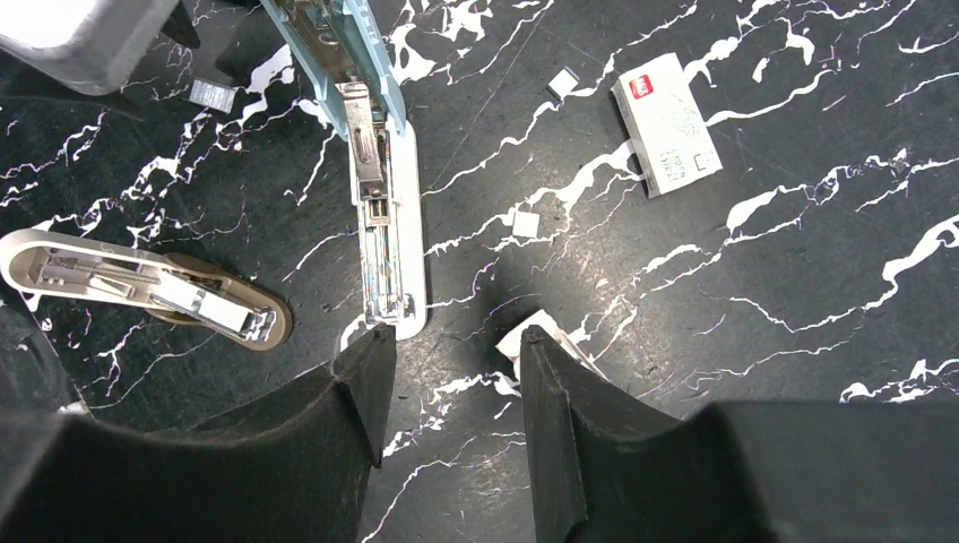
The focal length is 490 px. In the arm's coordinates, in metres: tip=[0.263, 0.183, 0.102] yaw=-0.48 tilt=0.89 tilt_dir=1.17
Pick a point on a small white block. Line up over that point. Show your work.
Small white block: at (527, 220)
Spot straight below the gripper: (480, 315)
Offset right in the image ≈ 0.023 m
Offset up in the image ≈ 0.045 m
Image right, in the arm's axes = (cos(yaw), sin(yaw)) = (cos(-0.48), sin(-0.48)) = (0.887, -0.462)
Image up, in the arm's axes = (-sin(yaw), cos(yaw)) = (0.462, 0.887)
Move = offset right · image right + offset up · image up = 0.023 · (0.887, -0.462) + 0.045 · (0.462, 0.887) = (0.041, 0.029) m
Target = tip + move = (0.263, 0.183) + (0.041, 0.029) = (0.304, 0.212) m
Distance to move = √(0.041² + 0.029²) = 0.050 m
Lined up before the move (within 0.02 m)? 0.050 ≥ 0.02, so no
